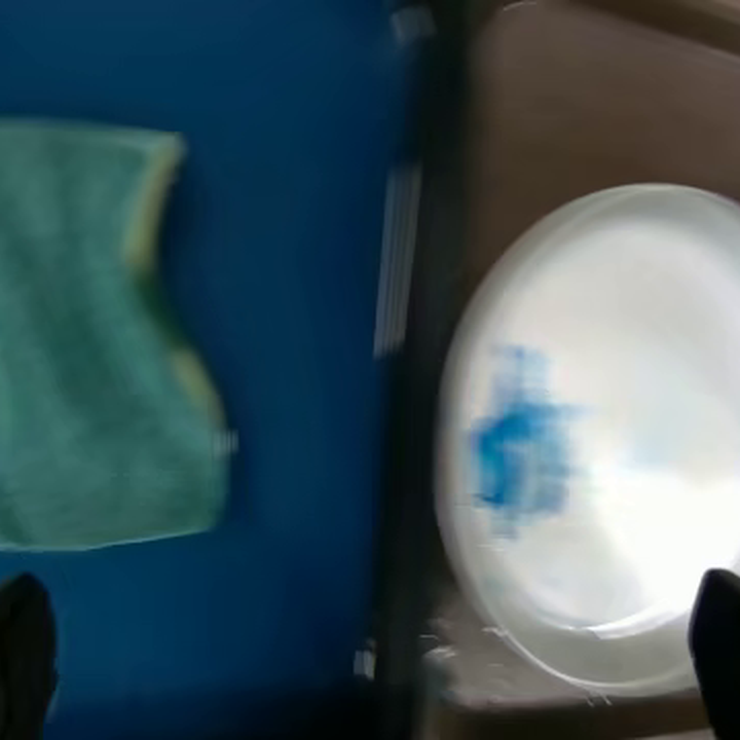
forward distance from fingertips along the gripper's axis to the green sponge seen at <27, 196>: 101 millimeters
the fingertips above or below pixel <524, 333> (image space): below
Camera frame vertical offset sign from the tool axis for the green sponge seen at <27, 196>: up
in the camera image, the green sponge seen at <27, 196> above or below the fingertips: above
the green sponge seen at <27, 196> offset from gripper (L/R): left 87 millimeters
